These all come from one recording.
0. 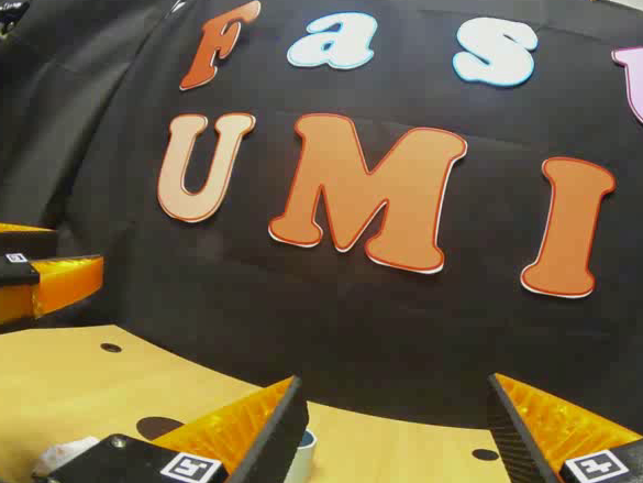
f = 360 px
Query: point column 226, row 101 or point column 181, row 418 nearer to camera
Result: Between point column 226, row 101 and point column 181, row 418, the one closer to the camera is point column 181, row 418.
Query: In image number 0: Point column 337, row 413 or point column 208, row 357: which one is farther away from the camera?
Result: Out of point column 337, row 413 and point column 208, row 357, the one further from the camera is point column 208, row 357.
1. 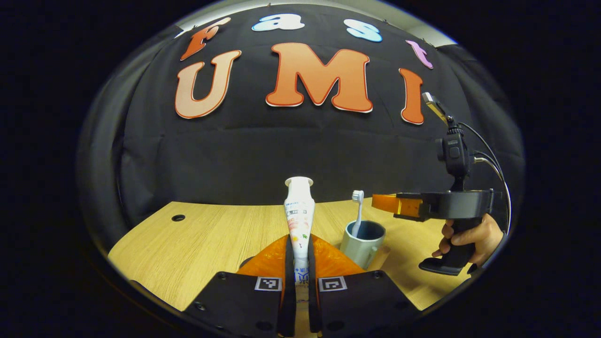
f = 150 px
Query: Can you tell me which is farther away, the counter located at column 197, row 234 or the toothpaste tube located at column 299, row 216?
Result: Comparing how far the counter located at column 197, row 234 and the toothpaste tube located at column 299, row 216 are from the camera, the farther is the counter.
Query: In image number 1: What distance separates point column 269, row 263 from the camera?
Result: Relative to the camera, point column 269, row 263 sits at a depth of 0.084 meters.
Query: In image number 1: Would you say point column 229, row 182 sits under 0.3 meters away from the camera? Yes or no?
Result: No
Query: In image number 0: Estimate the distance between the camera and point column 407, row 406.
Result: The estimated depth of point column 407, row 406 from the camera is 0.620 meters.
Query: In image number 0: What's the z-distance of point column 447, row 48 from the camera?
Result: From where the picture was taken, point column 447, row 48 is about 0.640 meters away.
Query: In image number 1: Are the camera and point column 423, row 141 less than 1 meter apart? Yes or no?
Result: Yes
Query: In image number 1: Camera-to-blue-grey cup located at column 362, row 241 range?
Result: As far as I can tell, the blue-grey cup located at column 362, row 241 is 0.217 meters from the camera.
